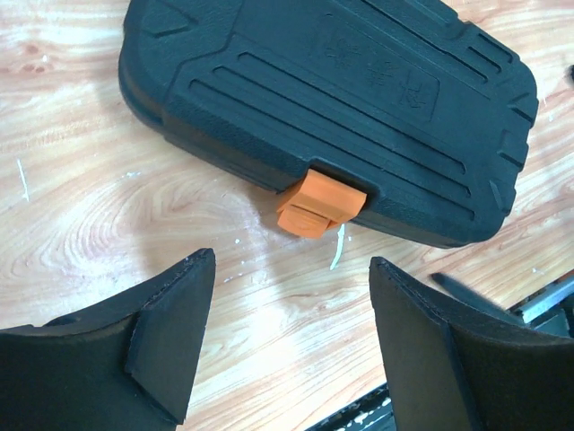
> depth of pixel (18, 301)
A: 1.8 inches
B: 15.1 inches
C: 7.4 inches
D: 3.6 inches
C: 7.4 inches
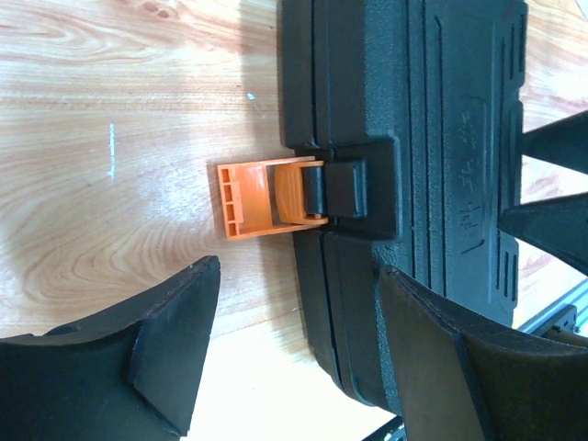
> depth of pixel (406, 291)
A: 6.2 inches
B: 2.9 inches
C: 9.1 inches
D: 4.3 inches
D: 4.3 inches
